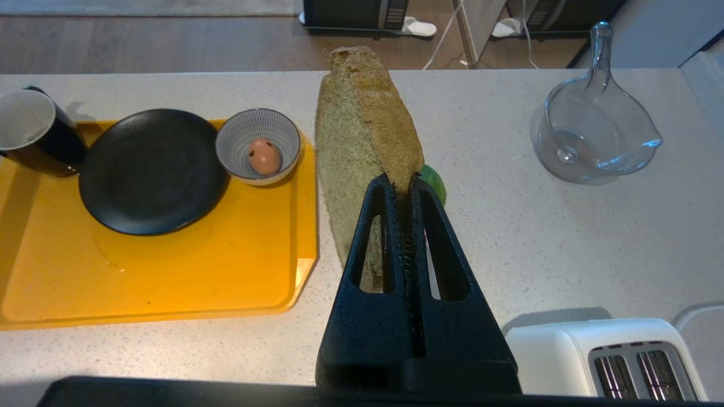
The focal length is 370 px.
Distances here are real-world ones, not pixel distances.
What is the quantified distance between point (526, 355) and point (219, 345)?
370 mm

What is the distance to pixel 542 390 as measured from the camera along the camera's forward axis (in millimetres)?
382

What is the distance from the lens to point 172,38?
1696 millimetres

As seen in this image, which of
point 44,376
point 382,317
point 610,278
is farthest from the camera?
point 610,278

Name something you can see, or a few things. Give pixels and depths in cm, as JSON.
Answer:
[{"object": "white toaster", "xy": [611, 356], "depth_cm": 33.9}, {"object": "table", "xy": [508, 237], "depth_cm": 55.3}, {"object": "bread", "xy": [362, 130], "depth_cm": 12.3}]

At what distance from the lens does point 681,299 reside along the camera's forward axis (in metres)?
0.538

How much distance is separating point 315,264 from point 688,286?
562 millimetres

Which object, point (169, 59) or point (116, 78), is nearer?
point (116, 78)

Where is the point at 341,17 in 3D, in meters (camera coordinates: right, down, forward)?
(-0.118, -0.915, 1.770)

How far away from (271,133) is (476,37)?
161.4 centimetres

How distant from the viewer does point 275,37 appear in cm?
177.3

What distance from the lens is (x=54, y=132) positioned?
0.454 m

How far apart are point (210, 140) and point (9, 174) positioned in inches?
10.33

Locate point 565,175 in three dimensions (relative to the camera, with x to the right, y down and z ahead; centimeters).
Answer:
(32.0, -4.6, 57.8)

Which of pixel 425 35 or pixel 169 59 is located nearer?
pixel 169 59

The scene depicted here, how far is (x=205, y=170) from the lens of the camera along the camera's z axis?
1.740ft

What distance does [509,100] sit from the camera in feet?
2.154

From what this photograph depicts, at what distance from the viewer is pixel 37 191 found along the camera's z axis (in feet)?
1.675
